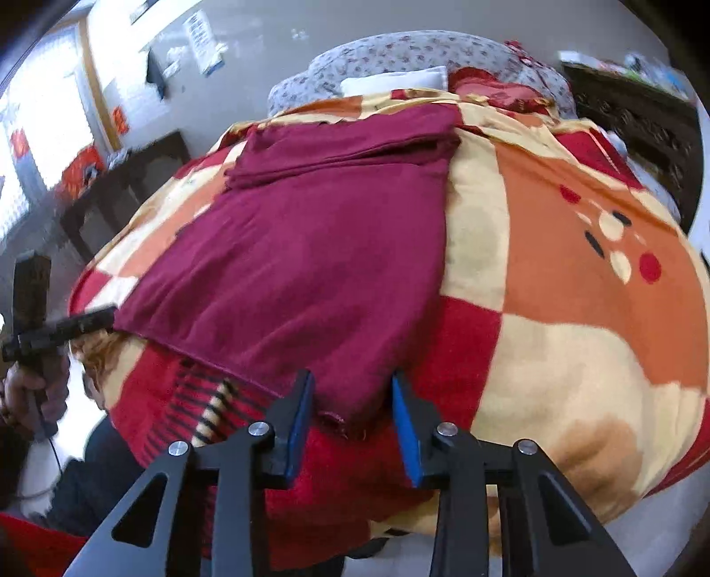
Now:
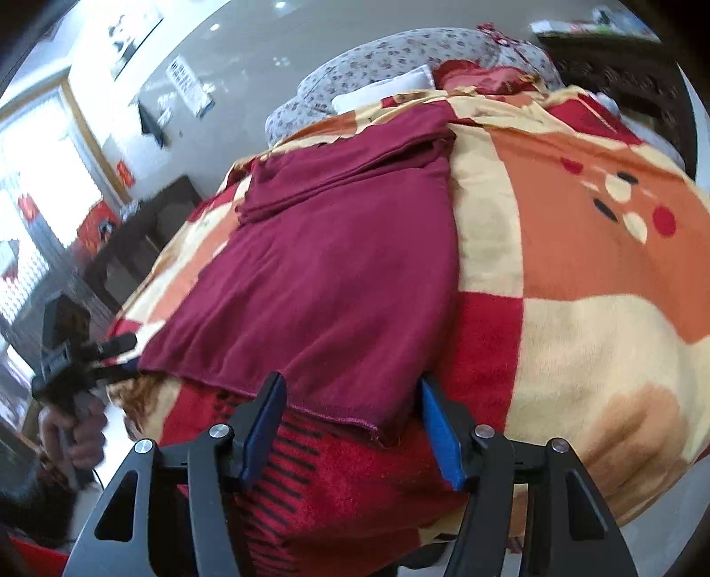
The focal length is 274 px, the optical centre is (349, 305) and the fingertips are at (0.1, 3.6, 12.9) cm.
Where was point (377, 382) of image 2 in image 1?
[350, 373]
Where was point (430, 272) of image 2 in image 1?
[414, 271]
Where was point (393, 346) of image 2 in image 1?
[369, 339]
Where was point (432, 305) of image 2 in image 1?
[412, 303]
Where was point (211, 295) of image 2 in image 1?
[187, 257]
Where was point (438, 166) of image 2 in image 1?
[437, 167]
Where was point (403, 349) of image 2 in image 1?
[379, 344]
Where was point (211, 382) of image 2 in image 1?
[177, 348]
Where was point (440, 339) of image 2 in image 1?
[416, 339]
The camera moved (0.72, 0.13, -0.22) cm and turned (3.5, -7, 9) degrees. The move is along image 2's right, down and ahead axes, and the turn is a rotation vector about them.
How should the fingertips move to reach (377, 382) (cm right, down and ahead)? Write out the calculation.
In image 1: (350, 373)
Lens distortion: small
Without the rotation = (350, 373) rotated by (-3.5, 7, -9) degrees = (396, 388)
Disparity in x = 396 - 377 = 19 px
Pixels from centre = 396 - 349 = 47 px
Depth = (focal length * move right - pixels from centre * move ahead) / disparity = (274 * 0.72 - 47 * (-0.22)) / 19 = (197.28 - (-10.34)) / 19 = 207.62 / 19 = 10.9 cm
Right of the camera = (x - centre x) * depth / focal length = (377 - 349) * 10.9 / 274 = 1.1 cm
Down from the camera = (y - centre y) * depth / focal length = (382 - 305) * 10.9 / 274 = 3.1 cm
Offset = (right, down, depth) - fingertips = (1.1, 3.1, 10.9) - (0.1, 3.6, 12.9) = (1.0, -0.5, -2.0) cm
Between the fingers? maybe
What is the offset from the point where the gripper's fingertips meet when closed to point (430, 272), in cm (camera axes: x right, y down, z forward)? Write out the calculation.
In image 1: (414, 271)
Lens distortion: too large to triangulate
Depth ~ 15.8 cm
Right of the camera ~ 4.8 cm
Down from the camera ~ -2.0 cm
Offset = (right, down, depth) - fingertips = (4.8, -2.0, 15.8) - (0.1, 3.6, 12.9) = (4.7, -5.6, 2.9) cm
Between the fingers? no
